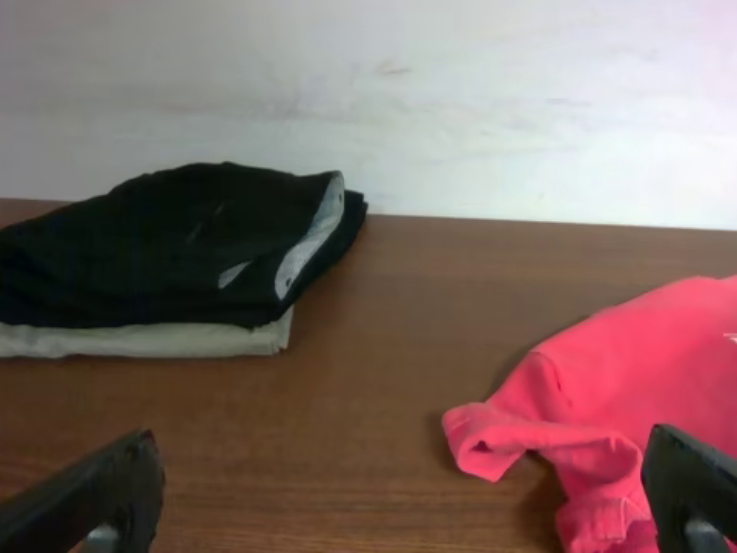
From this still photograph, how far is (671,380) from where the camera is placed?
1.158 ft

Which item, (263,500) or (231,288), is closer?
(263,500)

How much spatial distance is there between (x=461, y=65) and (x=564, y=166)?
0.169 m

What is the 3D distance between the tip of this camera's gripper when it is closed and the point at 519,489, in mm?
219

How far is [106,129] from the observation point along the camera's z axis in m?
0.611

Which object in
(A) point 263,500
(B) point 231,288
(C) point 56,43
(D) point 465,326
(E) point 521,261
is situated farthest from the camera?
(C) point 56,43

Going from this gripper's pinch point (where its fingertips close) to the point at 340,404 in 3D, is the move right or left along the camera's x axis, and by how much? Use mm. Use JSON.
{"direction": "left", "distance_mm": 25}

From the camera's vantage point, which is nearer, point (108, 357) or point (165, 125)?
point (108, 357)

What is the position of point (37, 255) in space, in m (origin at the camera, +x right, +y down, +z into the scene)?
(-0.236, -0.015, 0.374)

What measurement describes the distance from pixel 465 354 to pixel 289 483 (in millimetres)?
167

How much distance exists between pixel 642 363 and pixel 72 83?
0.653 meters

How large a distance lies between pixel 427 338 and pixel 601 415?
14.1 cm

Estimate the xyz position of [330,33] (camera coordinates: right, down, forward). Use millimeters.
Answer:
(-39, -258, 531)

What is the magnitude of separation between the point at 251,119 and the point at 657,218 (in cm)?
50.6

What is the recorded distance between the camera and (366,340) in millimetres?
404

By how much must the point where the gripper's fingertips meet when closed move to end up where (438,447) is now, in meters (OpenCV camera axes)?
(0.037, 0.072, 0.212)

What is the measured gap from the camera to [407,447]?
1.008 ft

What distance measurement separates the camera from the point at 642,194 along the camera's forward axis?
57.8 centimetres

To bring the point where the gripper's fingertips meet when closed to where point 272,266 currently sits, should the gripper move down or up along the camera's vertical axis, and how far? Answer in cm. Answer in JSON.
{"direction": "up", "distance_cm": 4.1}

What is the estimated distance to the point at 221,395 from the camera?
34.9cm

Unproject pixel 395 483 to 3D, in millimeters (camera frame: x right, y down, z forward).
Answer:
(16, 119, 285)

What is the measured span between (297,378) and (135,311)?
12.4 cm

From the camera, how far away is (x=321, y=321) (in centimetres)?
42.6

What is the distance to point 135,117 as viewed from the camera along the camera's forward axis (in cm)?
60.0

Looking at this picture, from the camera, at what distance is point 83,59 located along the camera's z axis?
0.573 meters

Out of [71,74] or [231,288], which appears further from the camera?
[71,74]

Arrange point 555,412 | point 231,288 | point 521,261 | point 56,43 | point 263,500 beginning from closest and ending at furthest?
1. point 263,500
2. point 555,412
3. point 231,288
4. point 521,261
5. point 56,43
